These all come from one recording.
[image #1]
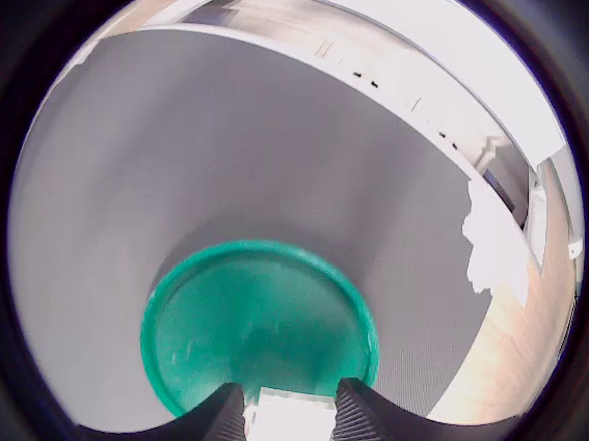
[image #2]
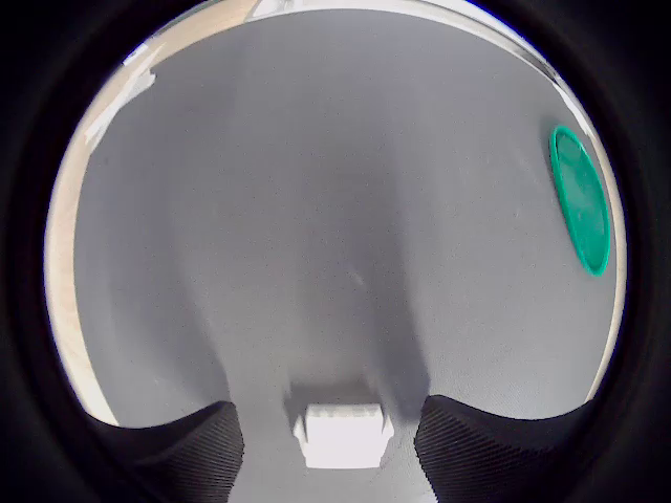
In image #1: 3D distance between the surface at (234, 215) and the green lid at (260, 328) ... 38 millimeters
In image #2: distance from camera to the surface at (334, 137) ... 85 millimeters
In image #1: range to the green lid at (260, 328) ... 90 millimeters
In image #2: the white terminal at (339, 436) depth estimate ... 72 millimeters
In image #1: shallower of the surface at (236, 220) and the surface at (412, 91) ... the surface at (236, 220)
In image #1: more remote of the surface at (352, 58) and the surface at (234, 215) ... the surface at (352, 58)
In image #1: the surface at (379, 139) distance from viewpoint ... 106 millimeters
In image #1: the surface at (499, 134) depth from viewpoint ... 167 millimeters
